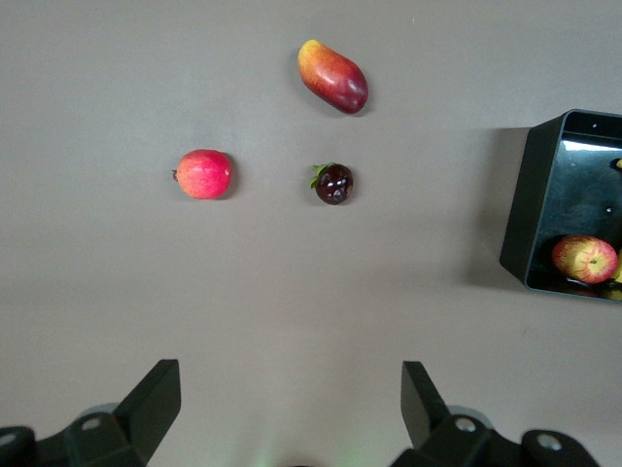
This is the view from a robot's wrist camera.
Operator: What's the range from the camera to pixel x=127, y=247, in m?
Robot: Roughly 0.636 meters.
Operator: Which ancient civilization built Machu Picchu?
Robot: The Inca built Machu Picchu.
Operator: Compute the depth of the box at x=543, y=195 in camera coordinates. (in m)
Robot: Roughly 0.497 meters.
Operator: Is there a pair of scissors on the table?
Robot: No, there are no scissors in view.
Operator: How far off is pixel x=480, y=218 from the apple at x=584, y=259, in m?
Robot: Roughly 0.152 meters.
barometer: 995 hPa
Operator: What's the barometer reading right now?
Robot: The barometer reads 995 hPa.
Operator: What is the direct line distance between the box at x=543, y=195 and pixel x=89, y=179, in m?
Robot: Roughly 0.688 meters.
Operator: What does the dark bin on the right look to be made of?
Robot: It looks like shiny black plastic.
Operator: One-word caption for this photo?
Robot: Fruit
